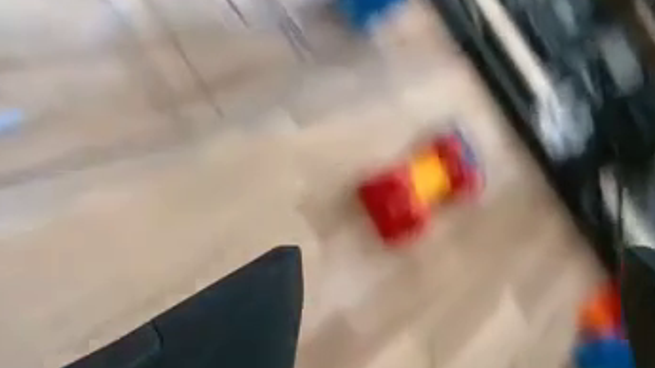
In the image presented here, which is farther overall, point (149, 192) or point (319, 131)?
point (319, 131)

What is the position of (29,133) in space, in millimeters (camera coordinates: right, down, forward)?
(-163, -28, 363)

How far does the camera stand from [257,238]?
0.42 m

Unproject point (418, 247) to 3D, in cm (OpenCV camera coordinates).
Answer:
(7.8, 5.4, 51.8)

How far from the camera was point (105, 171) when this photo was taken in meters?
0.38

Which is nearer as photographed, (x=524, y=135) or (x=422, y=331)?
(x=422, y=331)

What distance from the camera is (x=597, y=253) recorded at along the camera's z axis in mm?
707

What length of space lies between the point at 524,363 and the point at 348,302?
197mm

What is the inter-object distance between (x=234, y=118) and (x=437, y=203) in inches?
8.17

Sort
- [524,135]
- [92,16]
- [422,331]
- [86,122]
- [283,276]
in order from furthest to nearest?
[524,135]
[422,331]
[92,16]
[86,122]
[283,276]

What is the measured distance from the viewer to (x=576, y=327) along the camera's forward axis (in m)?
0.61

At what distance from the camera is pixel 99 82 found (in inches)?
15.93

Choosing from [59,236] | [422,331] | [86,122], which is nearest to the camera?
[59,236]

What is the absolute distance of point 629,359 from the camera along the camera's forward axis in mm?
552

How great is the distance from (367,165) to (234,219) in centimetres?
14.8

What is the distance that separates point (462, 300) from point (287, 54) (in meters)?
0.26

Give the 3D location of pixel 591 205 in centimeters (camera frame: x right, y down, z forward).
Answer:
(32.2, 2.7, 71.7)

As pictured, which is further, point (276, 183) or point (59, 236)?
point (276, 183)

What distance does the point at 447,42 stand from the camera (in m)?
0.71

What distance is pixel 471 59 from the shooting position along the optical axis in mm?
734

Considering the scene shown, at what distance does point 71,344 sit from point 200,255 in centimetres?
9.0

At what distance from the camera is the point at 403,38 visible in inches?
25.96
